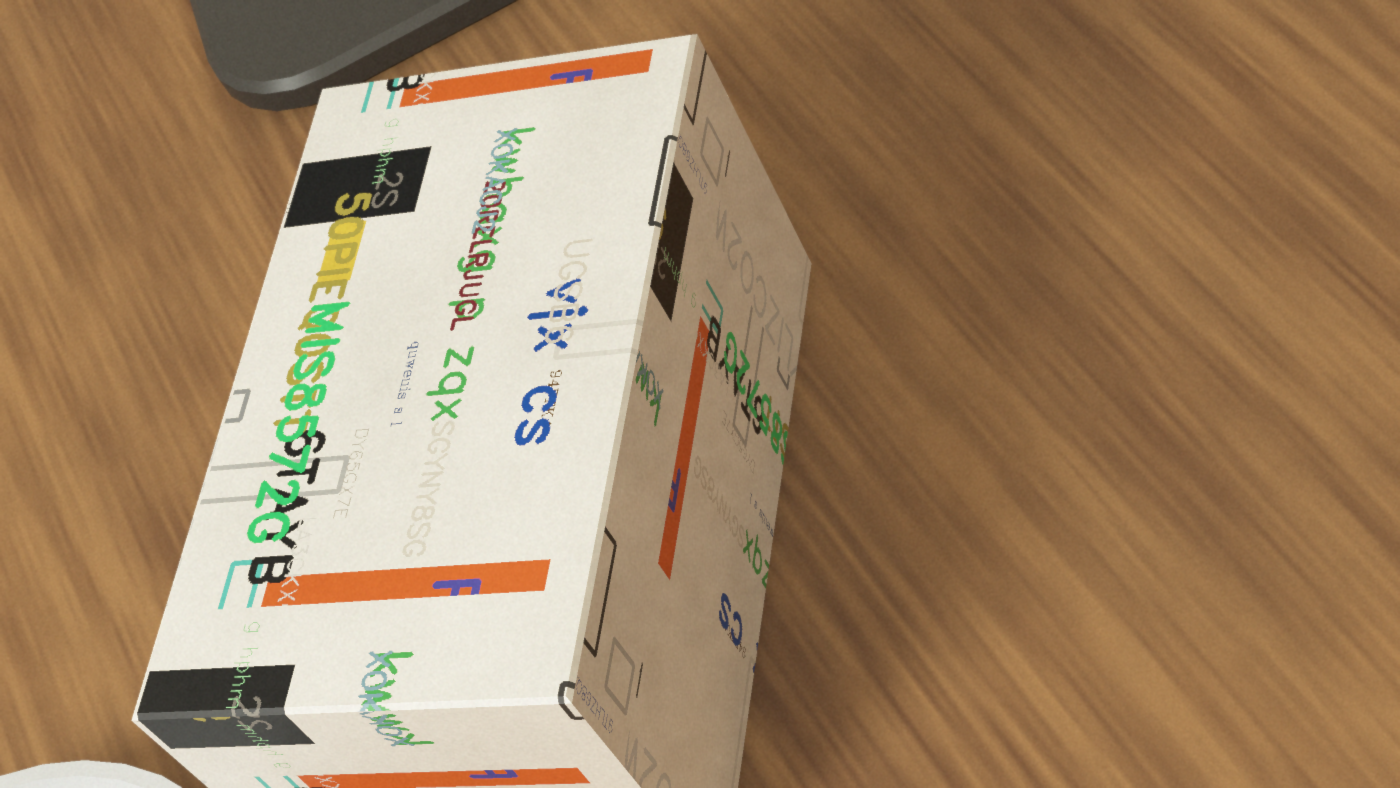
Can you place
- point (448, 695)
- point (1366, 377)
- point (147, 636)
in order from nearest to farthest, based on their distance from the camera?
point (448, 695), point (1366, 377), point (147, 636)

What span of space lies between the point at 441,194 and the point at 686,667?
9.3 centimetres

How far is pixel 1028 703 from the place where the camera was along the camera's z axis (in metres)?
0.38

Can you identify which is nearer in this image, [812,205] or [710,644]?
[710,644]

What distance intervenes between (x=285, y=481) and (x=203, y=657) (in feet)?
0.11

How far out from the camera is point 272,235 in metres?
0.51

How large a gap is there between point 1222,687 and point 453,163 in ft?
0.52

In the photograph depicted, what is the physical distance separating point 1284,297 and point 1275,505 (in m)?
0.04

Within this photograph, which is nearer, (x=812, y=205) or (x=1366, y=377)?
(x=1366, y=377)

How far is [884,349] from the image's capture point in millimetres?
436

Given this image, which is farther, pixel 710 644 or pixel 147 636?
pixel 147 636

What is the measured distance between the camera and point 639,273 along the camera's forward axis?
37.5 cm

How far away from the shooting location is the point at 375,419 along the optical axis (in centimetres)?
37.6

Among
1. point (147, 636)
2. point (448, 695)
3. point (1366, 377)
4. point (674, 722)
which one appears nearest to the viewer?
point (448, 695)

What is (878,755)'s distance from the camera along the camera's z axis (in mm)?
387

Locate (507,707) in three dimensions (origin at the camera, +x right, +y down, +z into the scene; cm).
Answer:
(-2.8, 4.5, 33.6)

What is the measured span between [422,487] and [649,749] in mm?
54

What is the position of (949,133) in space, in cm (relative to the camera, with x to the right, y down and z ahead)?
(5.0, -5.2, 46.2)

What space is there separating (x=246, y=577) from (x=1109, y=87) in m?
0.20

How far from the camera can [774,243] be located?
0.43 meters

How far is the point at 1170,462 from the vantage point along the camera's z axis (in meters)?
0.40

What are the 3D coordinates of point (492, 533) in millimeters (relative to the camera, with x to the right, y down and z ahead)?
(-32, 21, 354)

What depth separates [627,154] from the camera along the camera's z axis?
0.39 meters
